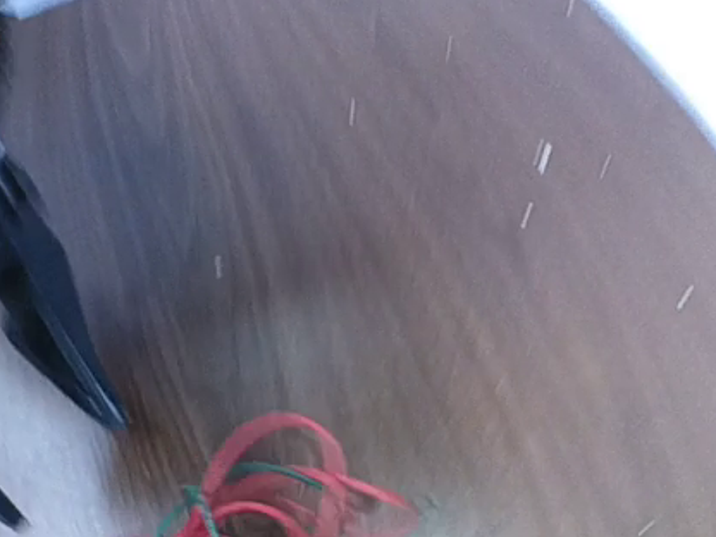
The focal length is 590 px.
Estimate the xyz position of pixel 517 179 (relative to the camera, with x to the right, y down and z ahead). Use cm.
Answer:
(11.0, -6.1, 39.1)

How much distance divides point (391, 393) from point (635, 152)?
26.8cm

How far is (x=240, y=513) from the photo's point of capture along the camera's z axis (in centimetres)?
28.1

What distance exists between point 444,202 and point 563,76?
0.575ft

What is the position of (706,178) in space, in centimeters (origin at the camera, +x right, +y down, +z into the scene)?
(27.6, -7.3, 40.3)

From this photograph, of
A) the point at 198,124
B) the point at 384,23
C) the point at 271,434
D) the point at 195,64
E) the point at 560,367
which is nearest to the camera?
the point at 271,434

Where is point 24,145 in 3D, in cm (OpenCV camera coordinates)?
(-25.8, -9.9, 39.7)

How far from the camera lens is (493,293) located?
0.348 meters

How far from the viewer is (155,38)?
1.495 ft

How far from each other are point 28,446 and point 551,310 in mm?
322

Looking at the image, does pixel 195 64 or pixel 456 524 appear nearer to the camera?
pixel 456 524

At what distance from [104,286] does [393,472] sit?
0.207m

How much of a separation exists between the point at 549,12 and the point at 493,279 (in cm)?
29.6

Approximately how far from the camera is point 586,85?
44.3 cm

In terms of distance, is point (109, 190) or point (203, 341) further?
point (109, 190)

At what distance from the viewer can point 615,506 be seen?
0.286 m

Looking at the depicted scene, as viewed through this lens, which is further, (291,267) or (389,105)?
(389,105)

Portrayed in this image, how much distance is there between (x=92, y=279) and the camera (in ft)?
1.125

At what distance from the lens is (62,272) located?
20.8 centimetres

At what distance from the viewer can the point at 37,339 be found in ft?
0.721

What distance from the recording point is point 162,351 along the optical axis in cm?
32.2

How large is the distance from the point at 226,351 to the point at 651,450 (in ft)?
0.837

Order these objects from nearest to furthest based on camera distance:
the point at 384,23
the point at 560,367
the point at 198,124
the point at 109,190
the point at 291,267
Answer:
the point at 560,367, the point at 291,267, the point at 109,190, the point at 198,124, the point at 384,23
